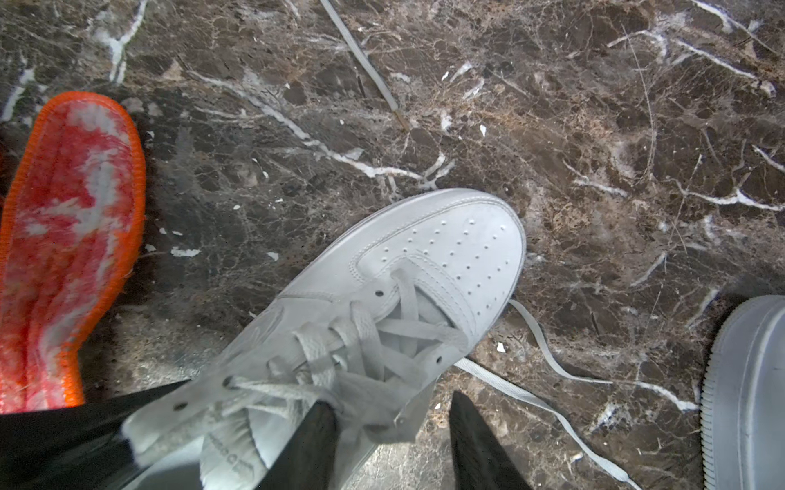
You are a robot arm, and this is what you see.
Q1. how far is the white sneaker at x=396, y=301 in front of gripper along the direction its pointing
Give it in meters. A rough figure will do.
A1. 0.04 m

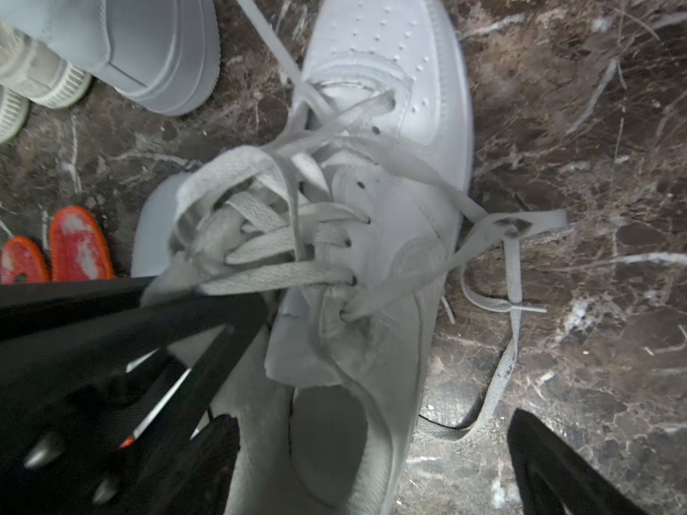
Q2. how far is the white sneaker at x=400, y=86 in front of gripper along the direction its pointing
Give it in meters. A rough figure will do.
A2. 0.10 m

